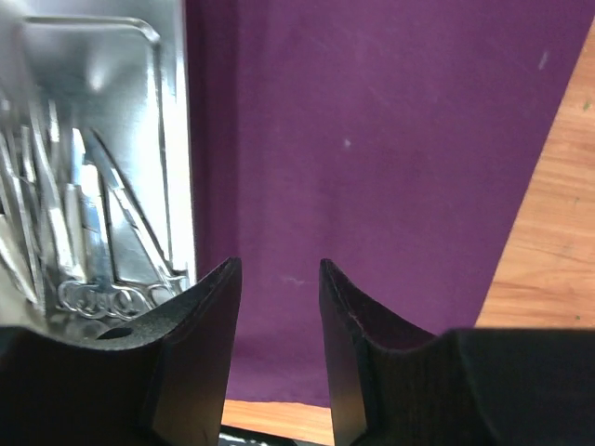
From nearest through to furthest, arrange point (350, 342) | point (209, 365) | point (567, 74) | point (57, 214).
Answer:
point (350, 342) → point (209, 365) → point (567, 74) → point (57, 214)

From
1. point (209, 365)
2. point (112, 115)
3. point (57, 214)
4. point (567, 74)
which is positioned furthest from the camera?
point (57, 214)

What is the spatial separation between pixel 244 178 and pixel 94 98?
0.343 feet

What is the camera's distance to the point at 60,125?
229mm

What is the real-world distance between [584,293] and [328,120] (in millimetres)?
199

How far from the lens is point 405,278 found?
0.24m

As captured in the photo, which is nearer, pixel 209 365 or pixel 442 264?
pixel 209 365

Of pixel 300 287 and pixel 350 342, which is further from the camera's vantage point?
pixel 300 287

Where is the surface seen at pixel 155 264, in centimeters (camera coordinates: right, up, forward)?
(-9.6, -3.0, 24.9)

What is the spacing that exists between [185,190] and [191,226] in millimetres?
24

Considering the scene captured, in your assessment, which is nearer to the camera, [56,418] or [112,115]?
[56,418]

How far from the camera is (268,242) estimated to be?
23.8 cm

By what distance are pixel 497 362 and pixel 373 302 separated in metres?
0.07

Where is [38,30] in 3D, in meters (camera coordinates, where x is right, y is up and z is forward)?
(-0.152, 0.113, 0.213)

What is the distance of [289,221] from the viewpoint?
23.3cm

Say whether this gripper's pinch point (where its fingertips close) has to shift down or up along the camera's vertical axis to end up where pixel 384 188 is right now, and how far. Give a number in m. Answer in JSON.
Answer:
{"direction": "up", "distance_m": 0.039}

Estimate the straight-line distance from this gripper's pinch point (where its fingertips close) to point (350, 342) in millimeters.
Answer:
81

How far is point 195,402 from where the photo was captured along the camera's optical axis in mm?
81

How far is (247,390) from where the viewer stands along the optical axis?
0.26m

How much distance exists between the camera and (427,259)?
23.2 centimetres

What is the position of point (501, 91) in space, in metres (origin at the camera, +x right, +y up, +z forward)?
(0.115, 0.072, 0.199)

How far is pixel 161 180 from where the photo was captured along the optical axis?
23.2 centimetres

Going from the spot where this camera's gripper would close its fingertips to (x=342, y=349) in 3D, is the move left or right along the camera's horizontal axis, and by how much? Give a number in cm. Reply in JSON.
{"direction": "right", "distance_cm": 1.7}

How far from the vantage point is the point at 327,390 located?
0.27 meters

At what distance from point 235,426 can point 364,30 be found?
12.06 inches

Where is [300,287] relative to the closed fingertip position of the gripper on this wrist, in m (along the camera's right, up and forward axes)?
(0.010, -0.026, 0.097)

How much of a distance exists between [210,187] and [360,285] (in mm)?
117
